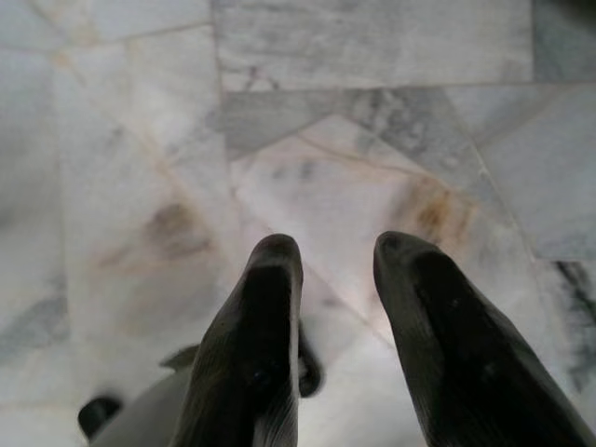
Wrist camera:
(1) At what distance from the camera does pixel (422, 43) appear? In cm, please. A rough figure will do. Leave out the unit.
Solution: 66
(2) Is the camera more than 150 centimetres away from pixel (120, 216)?
Solution: No
(3) Depth reading at pixel (365, 208)? In cm, please. A rough figure will do. Leave out the unit.
Solution: 65
(4) What's the distance to pixel (390, 147) from the camera position? In cm, please. A rough figure will do. Leave out the unit.
Solution: 65
(5) distance pixel (422, 43) and pixel (354, 68)
In cm, please. A rough figure will do. Leave out the unit.
Solution: 13
